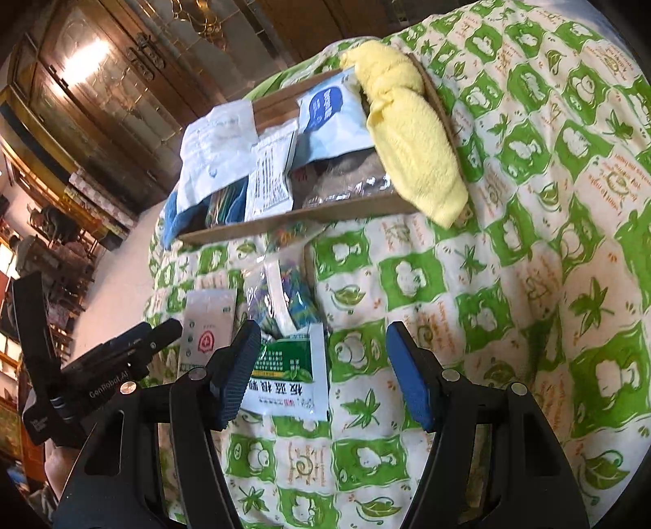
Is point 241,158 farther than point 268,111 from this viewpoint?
No

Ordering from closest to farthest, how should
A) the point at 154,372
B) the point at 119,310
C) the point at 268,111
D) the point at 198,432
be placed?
the point at 198,432 < the point at 154,372 < the point at 268,111 < the point at 119,310

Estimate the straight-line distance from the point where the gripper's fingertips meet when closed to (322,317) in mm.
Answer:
45

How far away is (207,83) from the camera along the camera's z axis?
88.6 centimetres

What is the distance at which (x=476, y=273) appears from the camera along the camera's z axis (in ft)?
0.474

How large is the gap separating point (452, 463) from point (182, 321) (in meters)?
0.259

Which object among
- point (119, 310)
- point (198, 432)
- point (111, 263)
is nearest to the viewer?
point (198, 432)

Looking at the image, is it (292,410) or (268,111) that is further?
(268,111)

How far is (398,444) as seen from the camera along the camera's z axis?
0.379 feet

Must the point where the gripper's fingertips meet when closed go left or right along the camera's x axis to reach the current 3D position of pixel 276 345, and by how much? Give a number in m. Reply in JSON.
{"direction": "left", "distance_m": 0.033}

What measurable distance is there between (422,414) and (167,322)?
199 millimetres

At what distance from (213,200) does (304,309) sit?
16.7cm

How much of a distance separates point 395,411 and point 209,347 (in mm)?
162

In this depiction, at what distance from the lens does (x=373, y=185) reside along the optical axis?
0.161 metres

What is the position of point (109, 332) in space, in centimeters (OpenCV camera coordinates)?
(-165.5, 51.3, 139.3)

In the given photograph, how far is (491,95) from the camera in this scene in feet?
0.453

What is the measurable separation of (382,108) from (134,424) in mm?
237

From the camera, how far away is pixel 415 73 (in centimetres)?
16.6

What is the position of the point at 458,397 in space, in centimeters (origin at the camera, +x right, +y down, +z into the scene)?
(4.2, 4.1, 6.2)

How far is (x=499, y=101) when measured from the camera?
0.133m

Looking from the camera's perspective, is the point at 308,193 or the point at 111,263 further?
the point at 111,263

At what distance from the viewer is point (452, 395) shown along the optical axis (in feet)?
0.207

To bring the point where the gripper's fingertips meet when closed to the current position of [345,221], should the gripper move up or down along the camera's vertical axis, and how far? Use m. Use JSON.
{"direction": "up", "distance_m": 0.073}

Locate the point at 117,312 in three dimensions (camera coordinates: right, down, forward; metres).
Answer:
(-1.564, 0.351, 1.434)

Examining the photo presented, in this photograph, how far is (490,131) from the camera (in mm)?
145

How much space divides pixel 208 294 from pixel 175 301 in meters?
0.057

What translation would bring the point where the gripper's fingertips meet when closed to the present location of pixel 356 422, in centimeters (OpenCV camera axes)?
(2.0, 5.9, 0.3)
